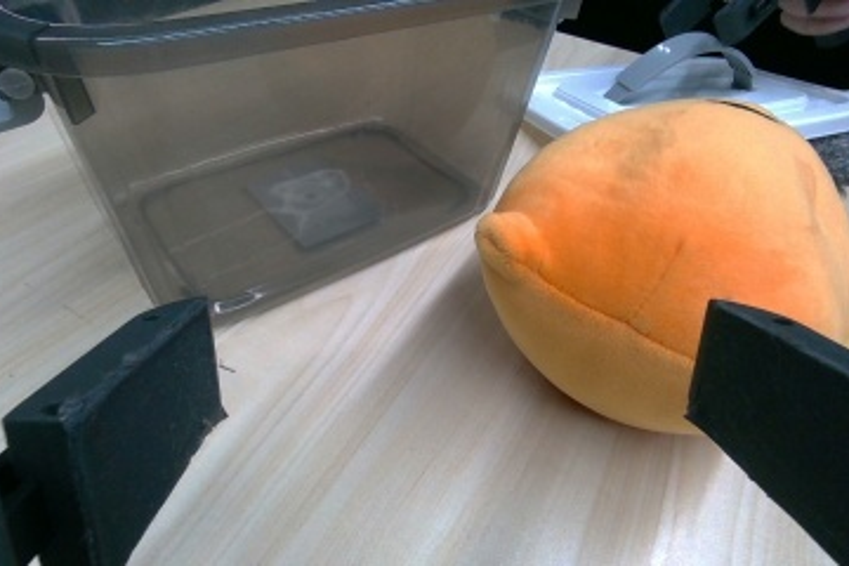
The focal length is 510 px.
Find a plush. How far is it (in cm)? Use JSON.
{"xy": [673, 262], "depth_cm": 14.3}
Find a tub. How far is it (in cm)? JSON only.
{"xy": [265, 154], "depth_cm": 17.8}
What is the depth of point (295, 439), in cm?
18.9
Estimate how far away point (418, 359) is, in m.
0.220
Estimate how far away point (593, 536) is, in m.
0.171
